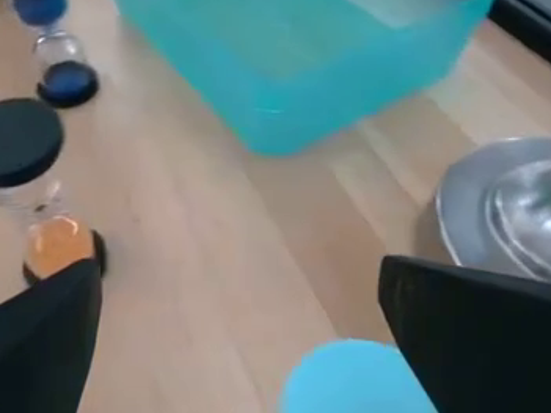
The teal-capped cylinder at column 358, row 404 lies at roughly 5.4 in from the camera.
The orange sand timer at column 38, row 189 lies at roughly 8.1 in from the camera.
The surface at column 7, row 21 lies at roughly 16.5 in from the camera.
The surface at column 360, row 118 lies at roughly 13.8 in from the camera.
The surface at column 123, row 51 lies at roughly 15.5 in from the camera.
The surface at column 115, row 307 lies at roughly 10.1 in from the camera.
From the look of it, the surface at column 385, row 157 is 13.1 in from the camera.
